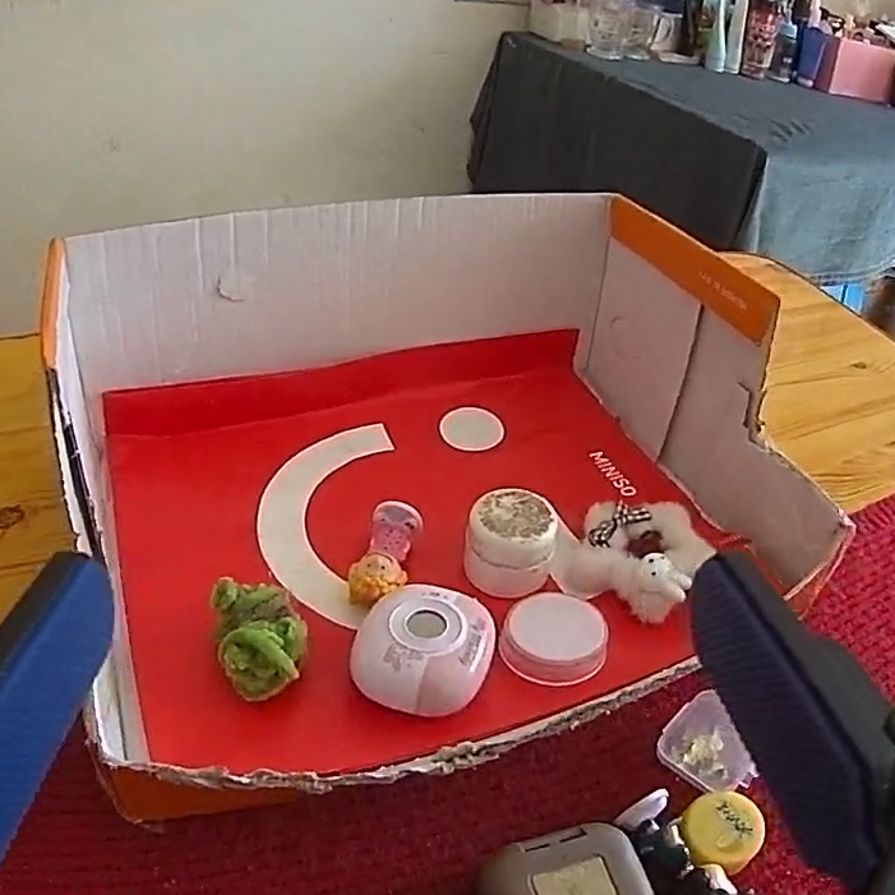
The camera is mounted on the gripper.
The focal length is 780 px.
* **width across the white jar at x=508, y=550:** 0.035 m
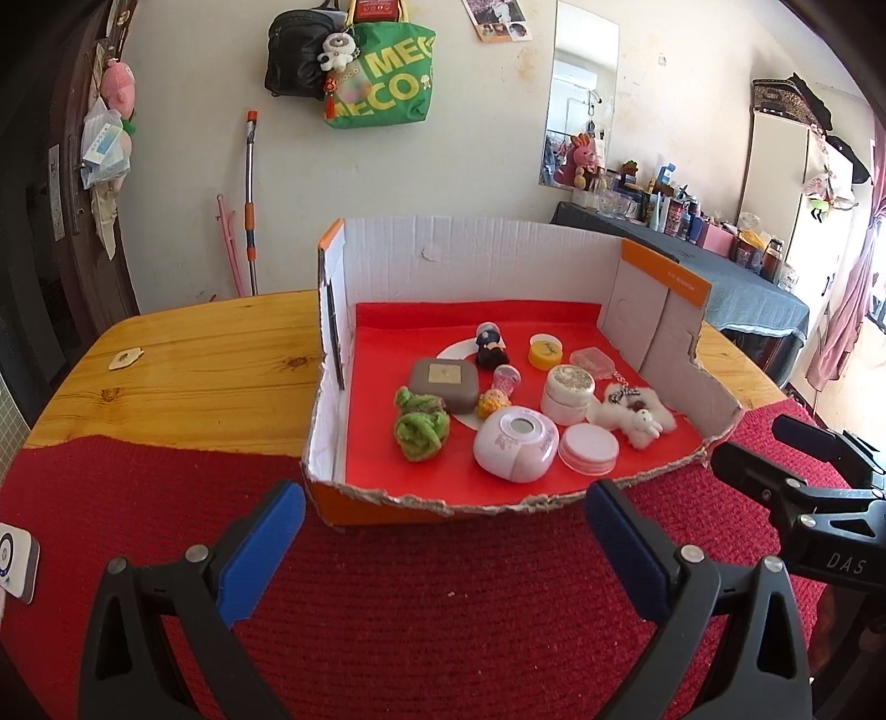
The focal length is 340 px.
* **width across the green fuzzy yarn knot at x=422, y=423:** 0.031 m
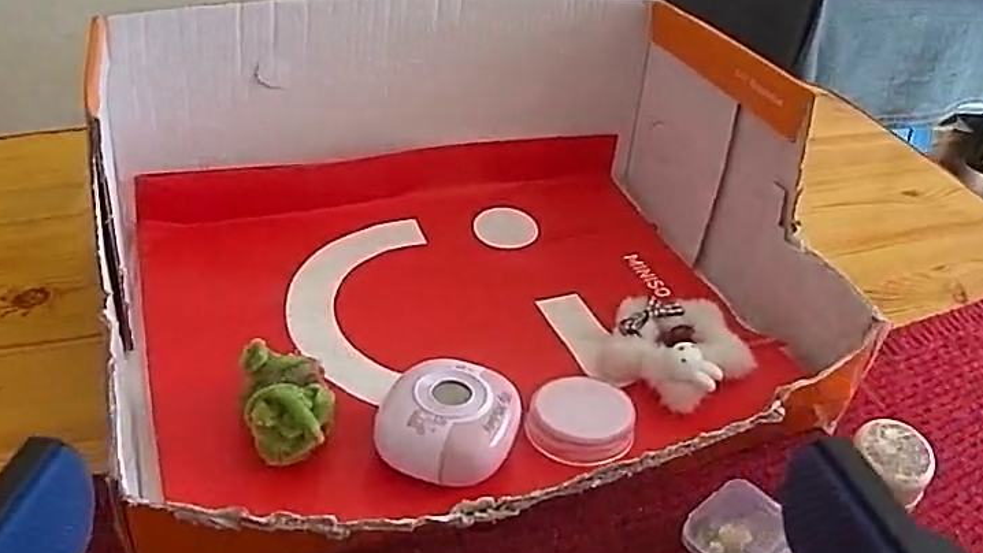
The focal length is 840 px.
* **width across the green plush at x=285, y=393:** 0.031 m
